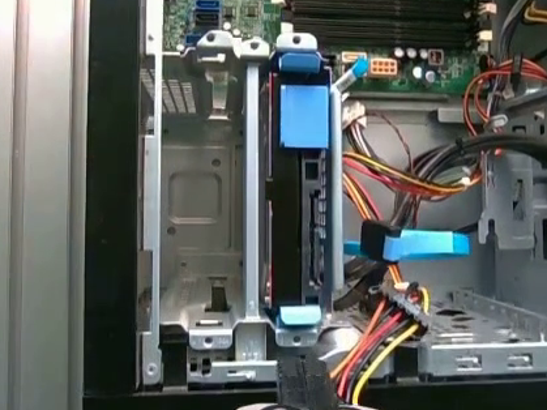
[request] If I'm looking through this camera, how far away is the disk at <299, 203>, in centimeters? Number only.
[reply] 22
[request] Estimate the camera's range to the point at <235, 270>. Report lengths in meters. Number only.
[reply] 0.36
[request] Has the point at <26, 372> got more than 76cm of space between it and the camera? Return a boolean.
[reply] false
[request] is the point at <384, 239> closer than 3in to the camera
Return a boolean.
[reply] false
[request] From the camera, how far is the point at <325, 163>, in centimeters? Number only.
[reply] 22
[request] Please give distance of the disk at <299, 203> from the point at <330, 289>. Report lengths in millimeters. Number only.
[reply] 40
